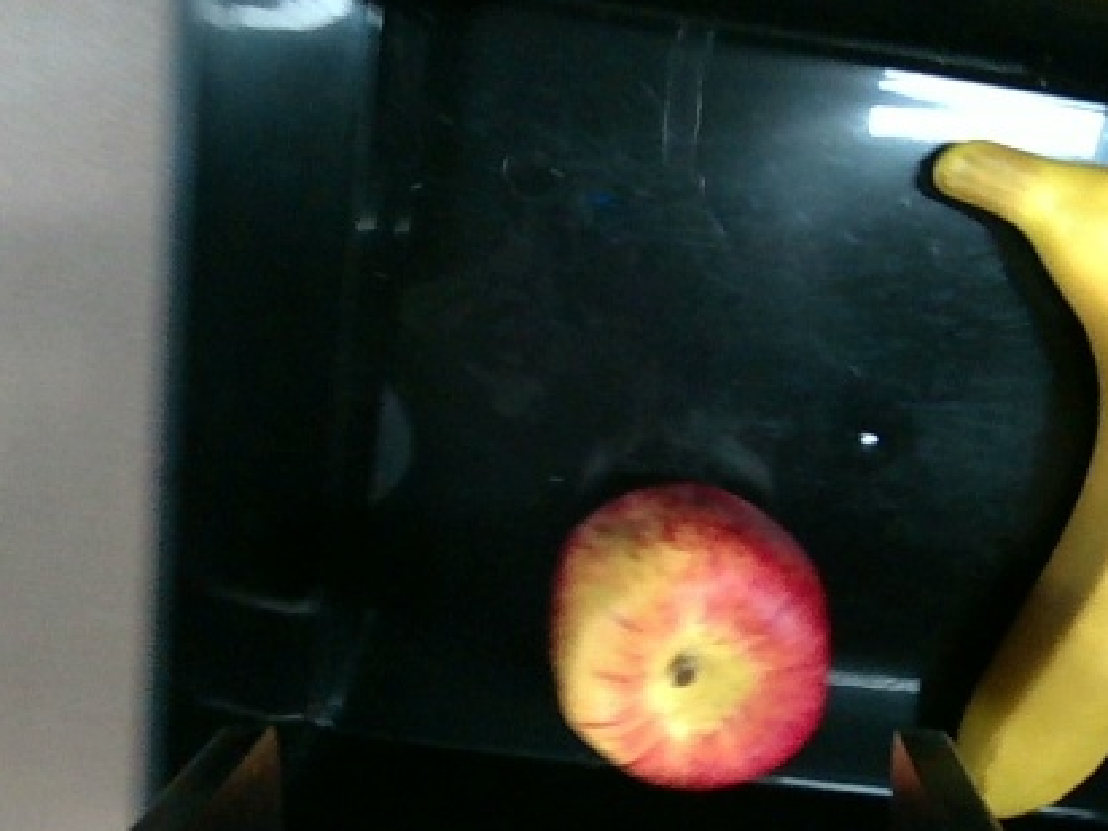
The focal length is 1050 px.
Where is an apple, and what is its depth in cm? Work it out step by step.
Position in the image: (689, 633)
Opposite edges: (549, 636), (829, 636)
Apparent size = 829 - 549 = 280 px
True size ≈ 6.6 cm
Distance = focal length × true size / apparent size = 1050 × 6.6 / 280 = 24.8 cm
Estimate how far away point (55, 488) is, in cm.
30.0
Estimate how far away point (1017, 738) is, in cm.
27.7
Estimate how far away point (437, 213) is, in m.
0.28
